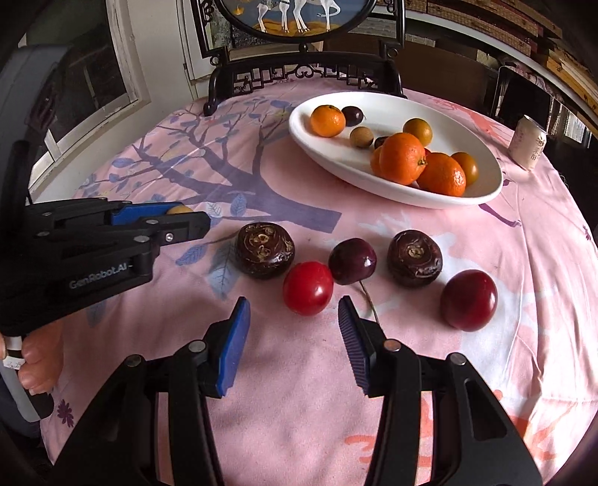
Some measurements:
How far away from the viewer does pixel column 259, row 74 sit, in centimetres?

37.5 cm

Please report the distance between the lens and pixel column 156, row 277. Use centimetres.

15.6 cm

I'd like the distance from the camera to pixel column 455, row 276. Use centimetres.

12.0 cm

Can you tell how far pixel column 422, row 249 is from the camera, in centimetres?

13.6 cm

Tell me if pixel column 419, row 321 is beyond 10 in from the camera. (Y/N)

N

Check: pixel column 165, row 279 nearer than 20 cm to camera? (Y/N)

Y

